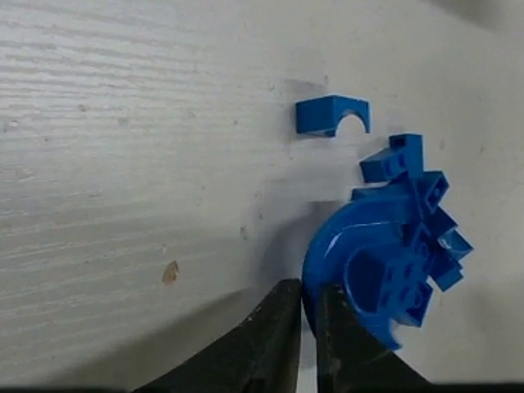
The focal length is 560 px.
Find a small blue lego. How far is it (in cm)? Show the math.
Position in the image: (321, 114)
Edge pixels: (296, 116), (369, 116)
Span in the image = 369 − 296 = 73 px
Actual span ≈ 2.2 cm
Depth = focal length × actual span / span in the image = 560 × 2.2 / 73 = 16.9 cm
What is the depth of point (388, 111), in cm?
19.8
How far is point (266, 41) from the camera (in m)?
0.158
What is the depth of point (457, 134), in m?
0.232
